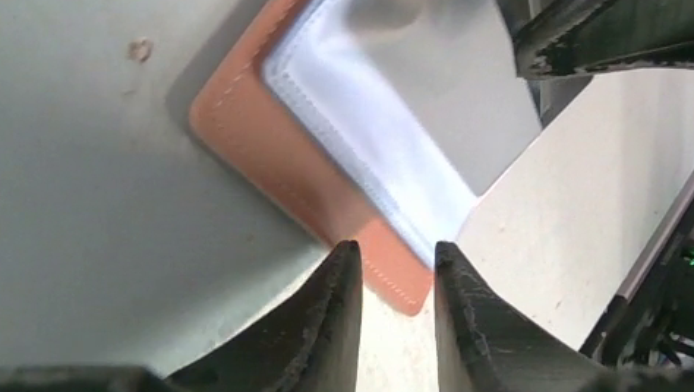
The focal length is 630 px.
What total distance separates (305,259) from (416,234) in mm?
38

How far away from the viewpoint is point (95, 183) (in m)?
0.11

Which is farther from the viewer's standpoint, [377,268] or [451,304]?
[377,268]

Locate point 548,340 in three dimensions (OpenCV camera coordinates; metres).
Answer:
(0.029, 0.020, 0.087)

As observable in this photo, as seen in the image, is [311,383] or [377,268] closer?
[311,383]

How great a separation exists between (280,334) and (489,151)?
110 mm

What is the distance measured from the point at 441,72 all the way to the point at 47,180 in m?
0.09

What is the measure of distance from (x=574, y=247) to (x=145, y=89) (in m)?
0.23

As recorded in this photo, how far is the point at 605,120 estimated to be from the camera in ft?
0.90

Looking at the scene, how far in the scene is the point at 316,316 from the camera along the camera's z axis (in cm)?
9.8

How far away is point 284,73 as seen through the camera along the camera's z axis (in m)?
0.13

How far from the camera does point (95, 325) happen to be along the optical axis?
0.12 metres

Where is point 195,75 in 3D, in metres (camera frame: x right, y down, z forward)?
(-0.027, -0.022, 0.117)

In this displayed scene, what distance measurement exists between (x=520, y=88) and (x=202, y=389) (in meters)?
0.14

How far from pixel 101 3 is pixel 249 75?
3.0 centimetres

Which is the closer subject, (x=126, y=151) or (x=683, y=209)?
(x=126, y=151)

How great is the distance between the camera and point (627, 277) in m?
0.36

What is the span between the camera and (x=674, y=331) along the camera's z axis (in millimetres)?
400

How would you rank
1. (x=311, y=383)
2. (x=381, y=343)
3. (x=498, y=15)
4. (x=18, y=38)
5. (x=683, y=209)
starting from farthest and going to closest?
(x=683, y=209), (x=381, y=343), (x=498, y=15), (x=18, y=38), (x=311, y=383)

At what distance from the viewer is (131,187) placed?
0.11 metres

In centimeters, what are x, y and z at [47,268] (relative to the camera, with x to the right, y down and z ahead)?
(-4.9, 1.2, 10.7)

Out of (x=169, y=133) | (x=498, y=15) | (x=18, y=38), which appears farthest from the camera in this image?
(x=498, y=15)

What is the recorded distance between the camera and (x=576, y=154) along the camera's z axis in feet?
0.85
